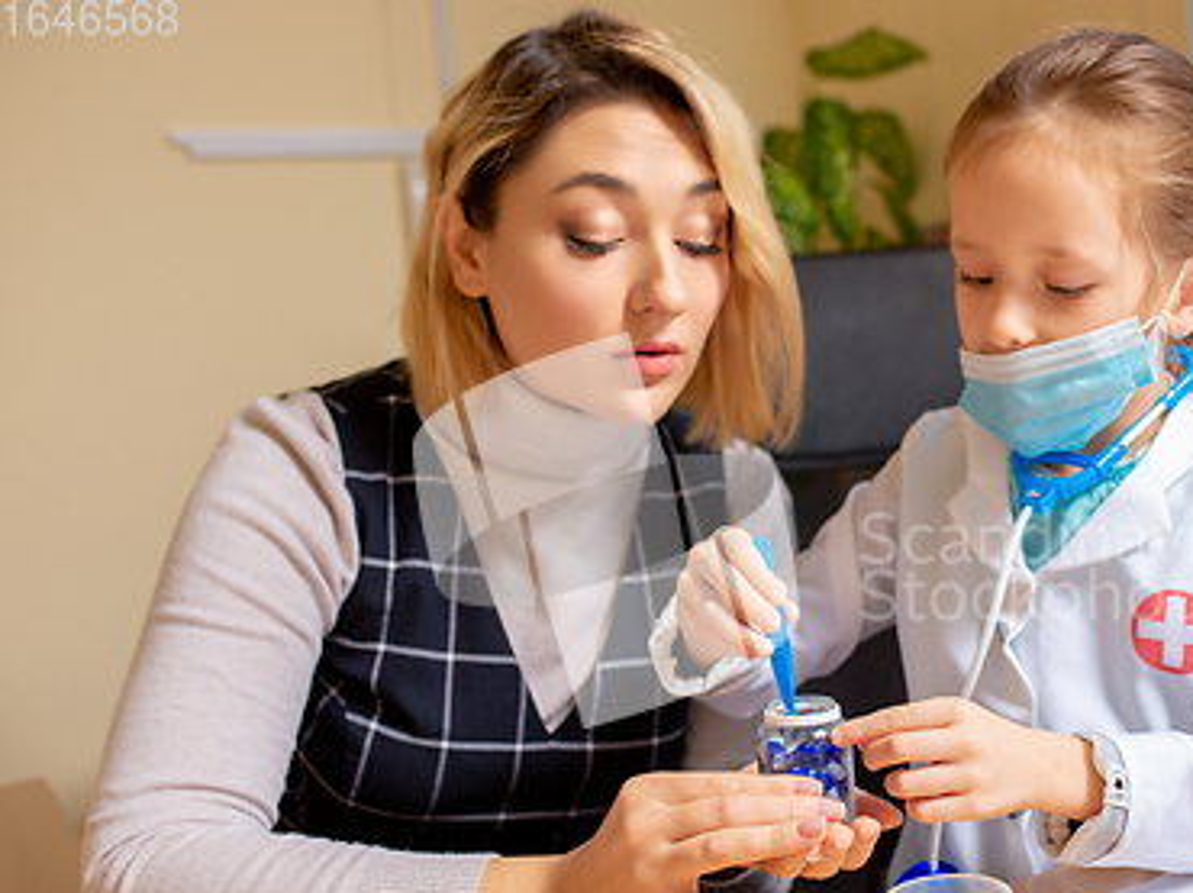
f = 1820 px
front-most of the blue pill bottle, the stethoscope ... the blue pill bottle
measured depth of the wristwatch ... 0.867 m
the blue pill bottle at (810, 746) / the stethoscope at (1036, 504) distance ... 0.220 m
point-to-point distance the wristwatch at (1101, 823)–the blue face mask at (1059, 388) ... 0.225 m
